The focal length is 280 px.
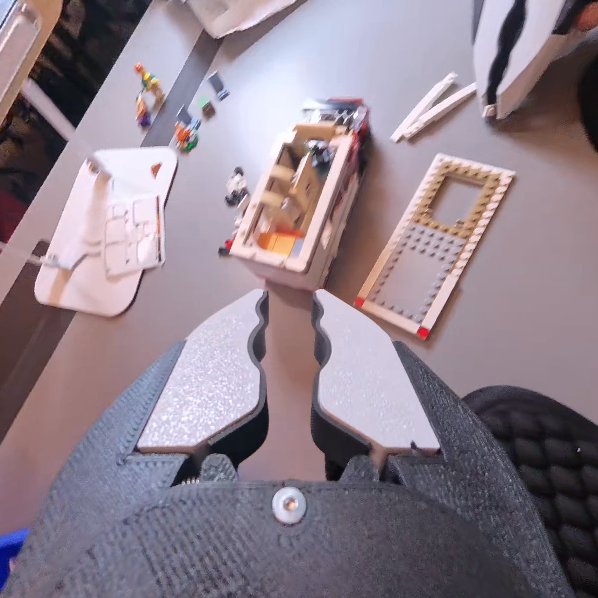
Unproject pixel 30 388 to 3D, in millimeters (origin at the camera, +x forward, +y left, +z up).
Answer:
(322, 321, -108)

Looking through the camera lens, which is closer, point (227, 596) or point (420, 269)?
point (227, 596)

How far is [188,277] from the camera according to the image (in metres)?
0.308

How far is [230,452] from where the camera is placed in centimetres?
6.7

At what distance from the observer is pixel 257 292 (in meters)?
0.122

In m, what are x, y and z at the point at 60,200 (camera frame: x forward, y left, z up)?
(0.404, 0.344, 0.140)

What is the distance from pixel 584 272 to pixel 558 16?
0.172 metres

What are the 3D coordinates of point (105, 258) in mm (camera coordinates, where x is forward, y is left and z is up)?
(332, 231, 46)

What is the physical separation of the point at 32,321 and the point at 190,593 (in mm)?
454

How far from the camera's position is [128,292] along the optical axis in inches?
12.59

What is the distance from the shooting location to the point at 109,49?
1.650m

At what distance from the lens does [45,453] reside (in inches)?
11.45

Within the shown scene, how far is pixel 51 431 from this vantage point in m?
0.297

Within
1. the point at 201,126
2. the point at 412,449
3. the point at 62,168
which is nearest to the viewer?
the point at 412,449

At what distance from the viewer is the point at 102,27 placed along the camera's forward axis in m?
1.622

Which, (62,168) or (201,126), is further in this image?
(62,168)

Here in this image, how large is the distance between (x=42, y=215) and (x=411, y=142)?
0.497 meters

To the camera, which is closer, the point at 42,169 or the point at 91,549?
the point at 91,549

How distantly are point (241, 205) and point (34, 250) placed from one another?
12.65 inches

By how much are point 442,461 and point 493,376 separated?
0.621ft

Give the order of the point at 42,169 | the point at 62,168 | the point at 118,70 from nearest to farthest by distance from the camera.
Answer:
the point at 62,168 < the point at 118,70 < the point at 42,169

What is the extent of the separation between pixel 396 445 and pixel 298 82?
15.82 inches

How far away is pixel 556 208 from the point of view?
23.3 centimetres
